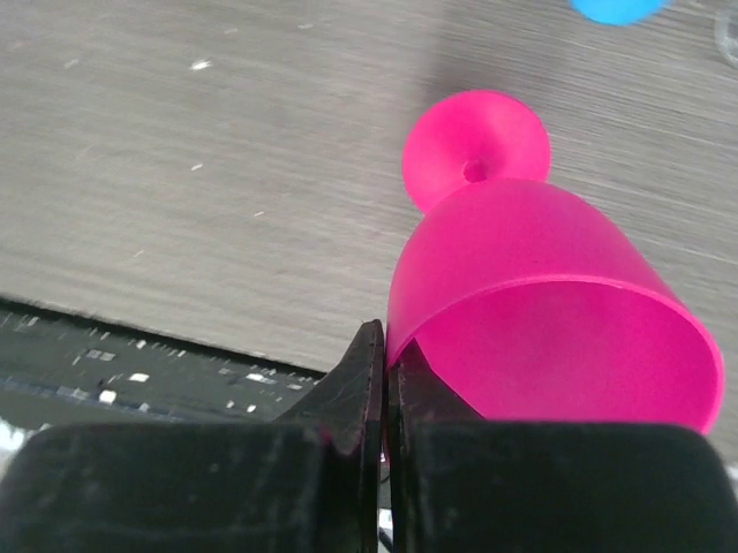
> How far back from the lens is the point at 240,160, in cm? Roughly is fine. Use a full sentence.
Looking through the camera, the point at 240,160 is about 33 cm away.
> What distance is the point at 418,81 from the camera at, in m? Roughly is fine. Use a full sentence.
The distance between the lens and the point at 418,81 is 0.30 m.
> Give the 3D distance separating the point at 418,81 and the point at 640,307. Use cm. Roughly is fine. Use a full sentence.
Measured point to point, the point at 418,81 and the point at 640,307 are 21 cm apart.
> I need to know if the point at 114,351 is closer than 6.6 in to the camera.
No.
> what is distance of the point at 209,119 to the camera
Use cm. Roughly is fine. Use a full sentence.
The range from the camera to the point at 209,119 is 32 cm.
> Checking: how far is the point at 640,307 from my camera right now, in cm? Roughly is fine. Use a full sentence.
Looking through the camera, the point at 640,307 is about 14 cm away.
